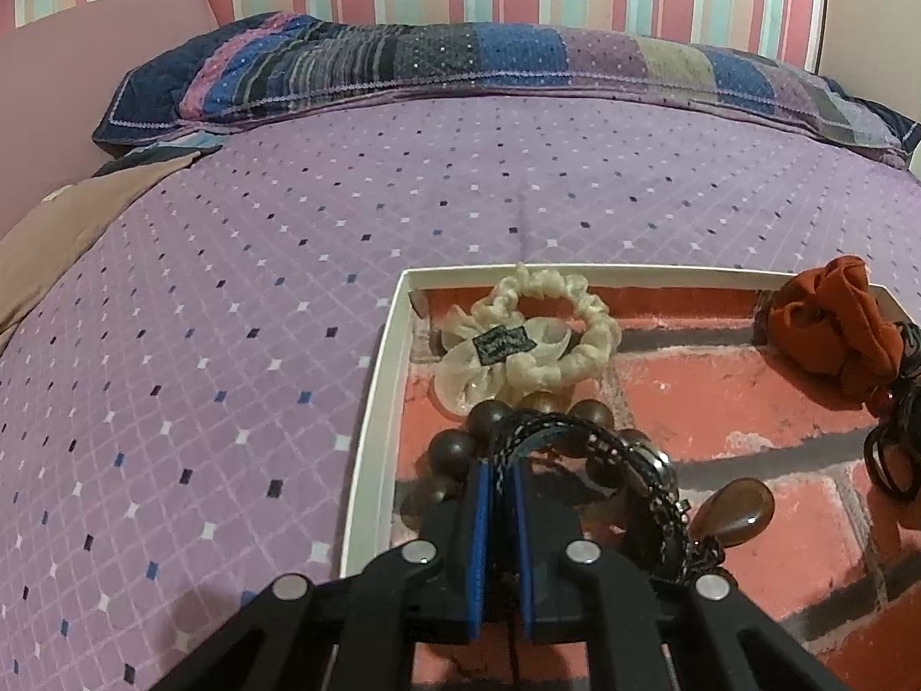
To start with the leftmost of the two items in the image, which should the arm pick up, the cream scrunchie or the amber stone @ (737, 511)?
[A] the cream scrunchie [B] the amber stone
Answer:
[A] the cream scrunchie
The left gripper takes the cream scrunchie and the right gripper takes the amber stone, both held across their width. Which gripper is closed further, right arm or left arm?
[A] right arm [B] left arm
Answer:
[A] right arm
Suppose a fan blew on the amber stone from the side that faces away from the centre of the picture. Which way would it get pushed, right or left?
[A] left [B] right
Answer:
[A] left
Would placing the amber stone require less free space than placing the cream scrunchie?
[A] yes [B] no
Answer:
[A] yes
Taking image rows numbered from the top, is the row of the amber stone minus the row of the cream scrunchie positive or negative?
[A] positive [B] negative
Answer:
[A] positive
